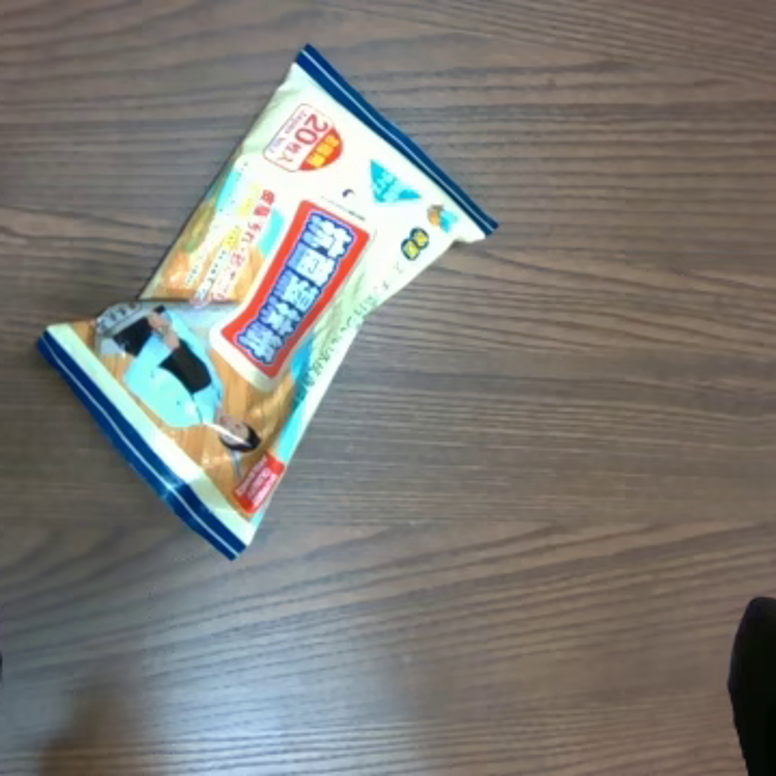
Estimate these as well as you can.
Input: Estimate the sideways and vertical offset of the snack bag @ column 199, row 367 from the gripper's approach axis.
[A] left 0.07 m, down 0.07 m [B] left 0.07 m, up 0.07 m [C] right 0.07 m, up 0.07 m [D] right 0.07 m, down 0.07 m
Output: A
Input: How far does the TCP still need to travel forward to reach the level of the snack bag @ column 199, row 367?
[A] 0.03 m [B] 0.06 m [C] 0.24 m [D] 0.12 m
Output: C
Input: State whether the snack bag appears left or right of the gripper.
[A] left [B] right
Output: A
